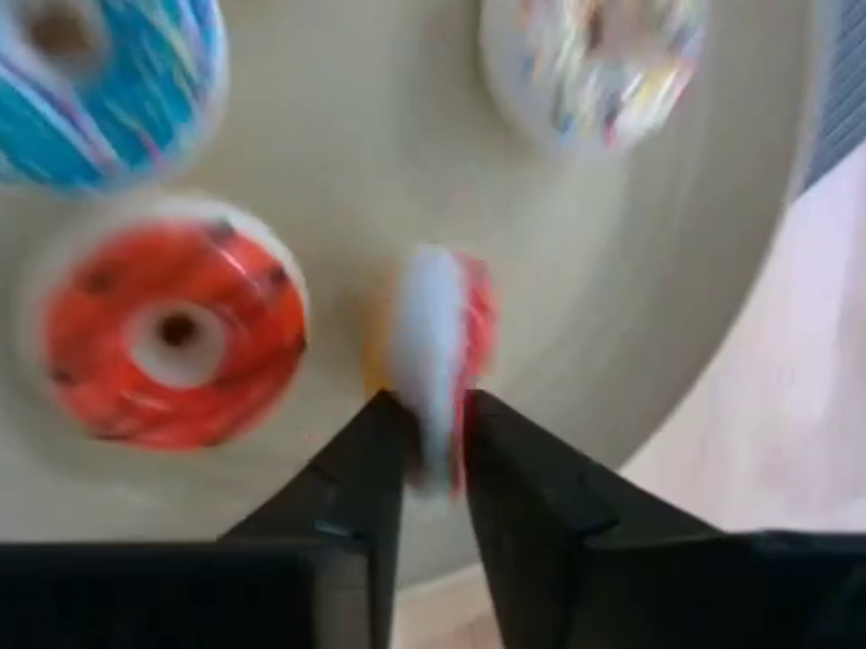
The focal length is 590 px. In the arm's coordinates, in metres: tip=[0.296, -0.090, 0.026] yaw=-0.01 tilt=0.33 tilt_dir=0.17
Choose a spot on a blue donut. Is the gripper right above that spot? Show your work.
Blue donut: at (40, 73)
Spot straight below the gripper: (392, 366)
Error right in the picture ≈ -0.060 m
Error up in the picture ≈ 0.059 m
Picture right, in the arm's axes = (cos(yaw), sin(yaw)) = (cos(-0.01), sin(-0.01)) = (1.000, -0.010)
Picture up, in the arm's axes = (-sin(yaw), cos(yaw)) = (0.010, 1.000)
Move = error right · picture right + error up · picture up = -0.060 · (1.000, -0.010) + 0.059 · (0.010, 1.000) = (-0.059, 0.060) m
New position = tip + move = (0.296, -0.090) + (-0.059, 0.060) = (0.237, -0.030) m
Length of the move = √((-0.059)² + 0.060²) = 0.084 m
Lined up (within 0.02 m)? 0.084 ≥ 0.02, so no
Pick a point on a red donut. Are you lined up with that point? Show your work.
Red donut: at (174, 332)
Spot straight below the gripper: (392, 366)
Error right in the picture ≈ -0.046 m
Error up in the picture ≈ 0.019 m
Picture right, in the arm's axes = (cos(yaw), sin(yaw)) = (cos(-0.01), sin(-0.01)) = (1.000, -0.010)
Picture up, in the arm's axes = (-sin(yaw), cos(yaw)) = (0.010, 1.000)
Move = error right · picture right + error up · picture up = -0.046 · (1.000, -0.010) + 0.019 · (0.010, 1.000) = (-0.046, 0.019) m
New position = tip + move = (0.296, -0.090) + (-0.046, 0.019) = (0.250, -0.071) m
Length of the move = √((-0.046)² + 0.019²) = 0.050 m
Lined up (within 0.02 m)? 0.050 ≥ 0.02, so no
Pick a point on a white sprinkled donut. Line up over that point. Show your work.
White sprinkled donut: at (590, 65)
Spot straight below the gripper: (392, 366)
Error right in the picture ≈ 0.034 m
Error up in the picture ≈ 0.064 m
Picture right, in the arm's axes = (cos(yaw), sin(yaw)) = (cos(-0.01), sin(-0.01)) = (1.000, -0.010)
Picture up, in the arm's axes = (-sin(yaw), cos(yaw)) = (0.010, 1.000)
Move = error right · picture right + error up · picture up = 0.034 · (1.000, -0.010) + 0.064 · (0.010, 1.000) = (0.035, 0.064) m
New position = tip + move = (0.296, -0.090) + (0.035, 0.064) = (0.331, -0.026) m
Length of the move = √(0.035² + 0.064²) = 0.073 m
Lined up before moving (within 0.02 m)? 0.073 ≥ 0.02, so no
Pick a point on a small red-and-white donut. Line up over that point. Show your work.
Small red-and-white donut: at (433, 361)
Spot straight below the gripper: (392, 366)
Error right in the picture ≈ -0.006 m (measured parallel to the ground, though from here the point appears right of the landing spot)
Error up in the picture ≈ 0.016 m
Picture right, in the arm's axes = (cos(yaw), sin(yaw)) = (cos(-0.01), sin(-0.01)) = (1.000, -0.010)
Picture up, in the arm's axes = (-sin(yaw), cos(yaw)) = (0.010, 1.000)
Move = error right · picture right + error up · picture up = -0.006 · (1.000, -0.010) + 0.016 · (0.010, 1.000) = (-0.006, 0.016) m
New position = tip + move = (0.296, -0.090) + (-0.006, 0.016) = (0.290, -0.074) m
Length of the move = √((-0.006)² + 0.016²) = 0.017 m
Lined up before moving (within 0.02 m)? 0.017 < 0.02, so yes
